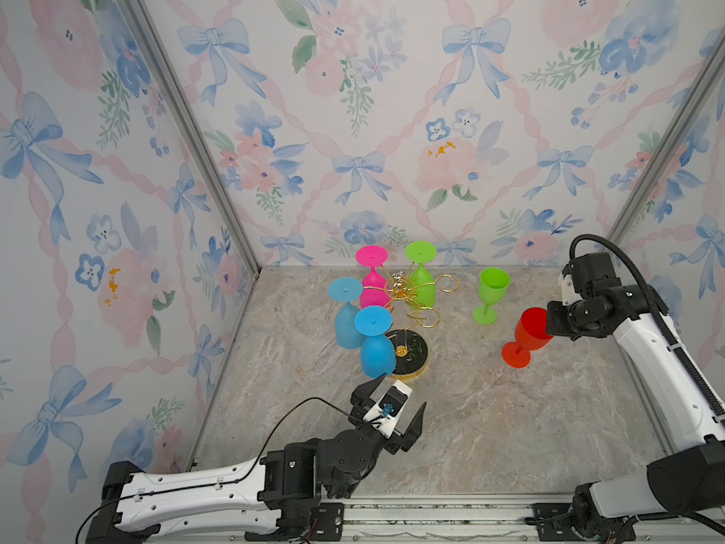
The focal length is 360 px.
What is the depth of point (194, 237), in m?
0.926
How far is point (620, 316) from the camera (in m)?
0.523
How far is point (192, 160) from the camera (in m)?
0.920
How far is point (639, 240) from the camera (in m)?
1.063
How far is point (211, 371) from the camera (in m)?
1.008
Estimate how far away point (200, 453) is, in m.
0.865
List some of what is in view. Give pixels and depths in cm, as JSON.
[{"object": "pink wine glass", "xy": [376, 291], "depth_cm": 77.2}, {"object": "teal blue wine glass", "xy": [346, 290], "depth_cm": 77.3}]
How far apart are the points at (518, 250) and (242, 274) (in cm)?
93.9
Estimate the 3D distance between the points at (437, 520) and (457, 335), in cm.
48.5
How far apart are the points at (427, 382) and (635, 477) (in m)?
0.517
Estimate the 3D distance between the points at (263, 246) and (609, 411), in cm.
113.8
